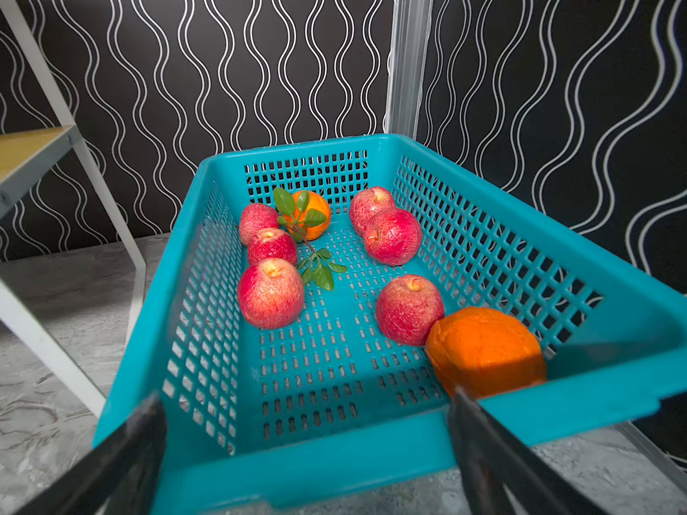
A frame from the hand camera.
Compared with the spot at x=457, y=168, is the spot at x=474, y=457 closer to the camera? yes
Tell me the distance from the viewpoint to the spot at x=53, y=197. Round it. 0.36 m
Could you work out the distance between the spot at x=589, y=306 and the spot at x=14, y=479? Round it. 0.37 m
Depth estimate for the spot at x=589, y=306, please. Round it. 0.17 m
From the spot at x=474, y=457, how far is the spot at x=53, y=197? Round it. 0.55 m
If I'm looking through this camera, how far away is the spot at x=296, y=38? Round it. 0.38 m
